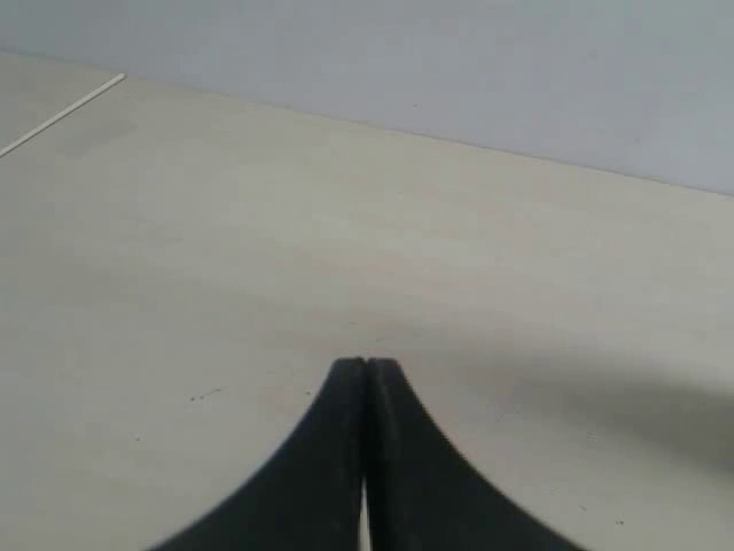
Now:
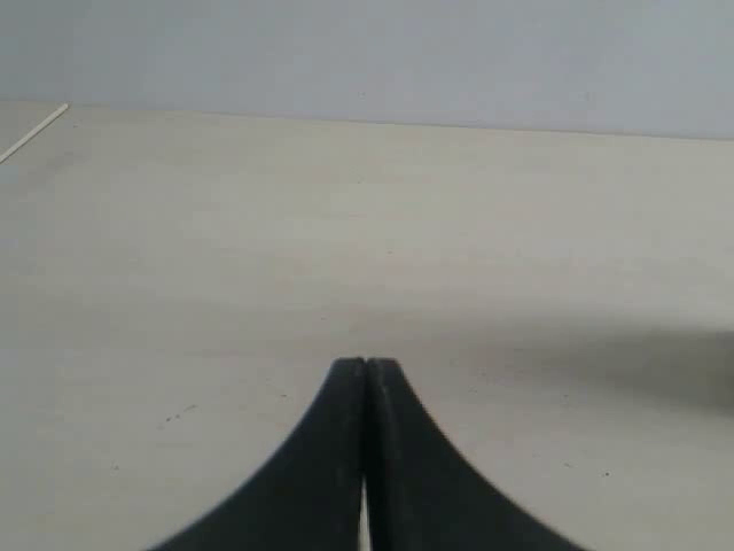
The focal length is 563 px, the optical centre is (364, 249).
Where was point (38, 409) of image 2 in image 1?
[68, 369]
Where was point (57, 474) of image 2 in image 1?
[81, 437]
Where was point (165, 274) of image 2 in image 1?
[204, 255]
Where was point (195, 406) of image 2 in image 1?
[221, 390]
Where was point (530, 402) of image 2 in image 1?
[553, 438]
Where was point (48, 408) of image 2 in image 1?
[78, 369]
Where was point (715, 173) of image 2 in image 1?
out of view
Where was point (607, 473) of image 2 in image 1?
[624, 522]
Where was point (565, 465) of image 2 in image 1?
[583, 507]
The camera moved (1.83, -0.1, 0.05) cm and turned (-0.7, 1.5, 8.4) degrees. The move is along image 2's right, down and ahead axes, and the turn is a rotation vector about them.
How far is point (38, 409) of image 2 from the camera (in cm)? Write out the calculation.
In image 1: (68, 369)
Lens distortion: small
With the camera's turn undone = (68, 369) rotated by (0.7, -1.5, -8.4) degrees = (70, 407)
Parallax in x = 70 − 38 = 32 px
Pixels from centre = 70 − 364 = -294 px
Depth = (focal length × move right − pixels from centre × move ahead) / parallax = (563 × 1.83 − (-294) × 0.05) / 32 = (1030.29 − (-14.7)) / 32 = 1044.99 / 32 = 32.7 cm
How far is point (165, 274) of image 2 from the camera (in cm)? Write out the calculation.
In image 1: (204, 255)
Lens distortion: small
With the camera's turn undone = (204, 255) rotated by (0.7, -1.5, -8.4) degrees = (190, 273)
Parallax in x = 190 − 165 = 25 px
Pixels from centre = 190 − 364 = -174 px
Depth = (focal length × move right − pixels from centre × move ahead) / parallax = (563 × 1.83 − (-174) × 0.05) / 25 = (1030.29 − (-8.7)) / 25 = 1038.99 / 25 = 41.6 cm
